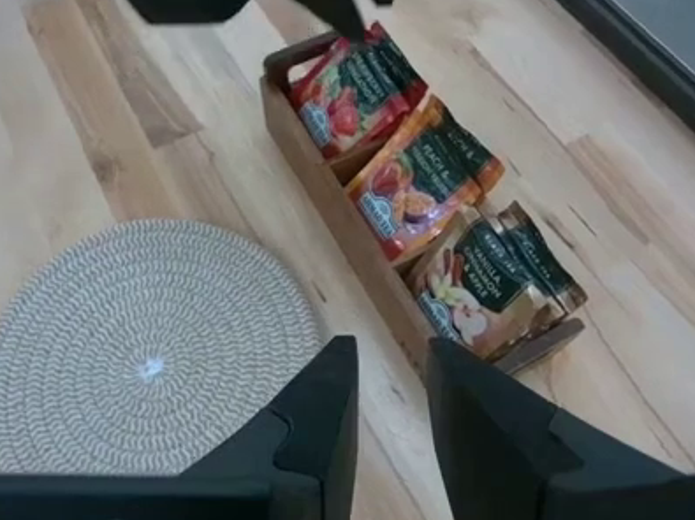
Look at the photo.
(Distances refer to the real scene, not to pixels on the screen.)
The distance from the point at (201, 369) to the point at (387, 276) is 120mm.
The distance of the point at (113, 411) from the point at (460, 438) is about 281mm.
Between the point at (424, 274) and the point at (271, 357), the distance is 101mm.
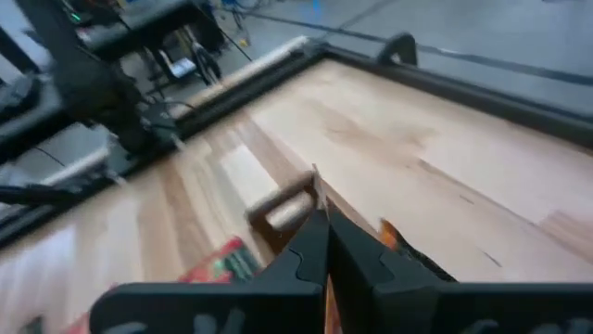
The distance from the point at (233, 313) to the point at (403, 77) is 433mm.
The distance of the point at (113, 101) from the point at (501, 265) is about 486mm.
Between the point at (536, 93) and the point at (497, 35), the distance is 752mm.
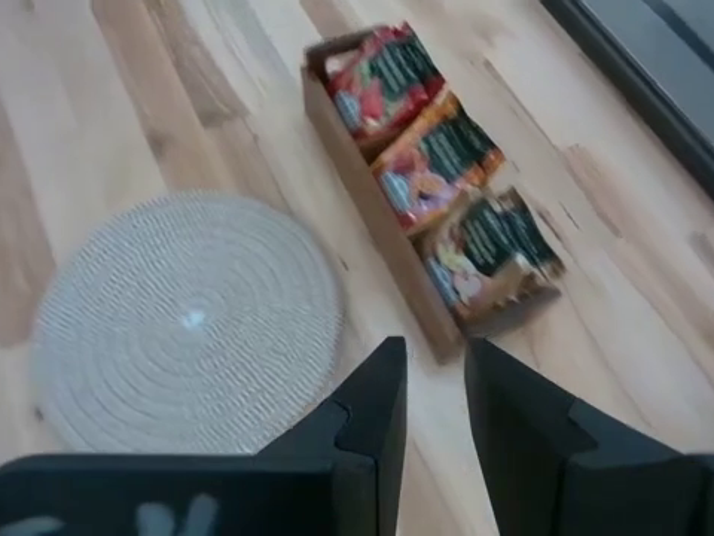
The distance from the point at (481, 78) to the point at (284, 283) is 264mm.
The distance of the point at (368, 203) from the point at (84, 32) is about 305mm.
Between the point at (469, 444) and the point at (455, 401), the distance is 28mm.
